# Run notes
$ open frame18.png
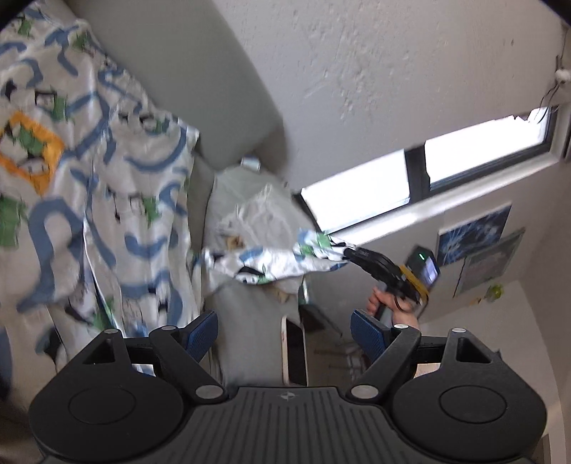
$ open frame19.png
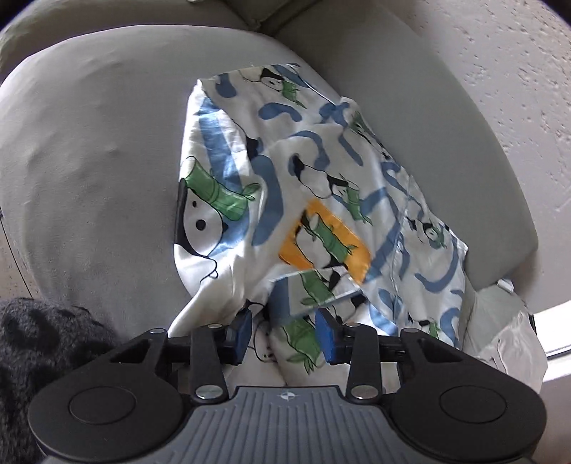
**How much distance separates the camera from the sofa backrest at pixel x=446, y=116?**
The camera is 0.41 m from the sofa backrest at pixel x=446, y=116.

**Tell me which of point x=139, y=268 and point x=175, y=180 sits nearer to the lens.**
Point x=139, y=268 is closest.

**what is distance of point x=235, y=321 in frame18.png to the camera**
0.45 m or so.

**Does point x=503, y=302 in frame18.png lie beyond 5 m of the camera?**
no

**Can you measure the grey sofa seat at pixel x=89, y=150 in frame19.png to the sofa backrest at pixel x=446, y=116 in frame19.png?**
It's about 0.57 m.

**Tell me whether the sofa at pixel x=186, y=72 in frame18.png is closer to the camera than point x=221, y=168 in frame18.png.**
yes

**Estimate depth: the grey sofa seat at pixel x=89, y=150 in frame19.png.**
0.14 m.

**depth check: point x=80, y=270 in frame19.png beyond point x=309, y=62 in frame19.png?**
no

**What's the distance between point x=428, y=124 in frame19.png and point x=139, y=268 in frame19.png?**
Roughly 0.54 m.

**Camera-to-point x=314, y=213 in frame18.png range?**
I'd estimate 1.27 m.

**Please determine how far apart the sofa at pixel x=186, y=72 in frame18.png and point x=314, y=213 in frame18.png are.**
My estimate is 0.91 m.

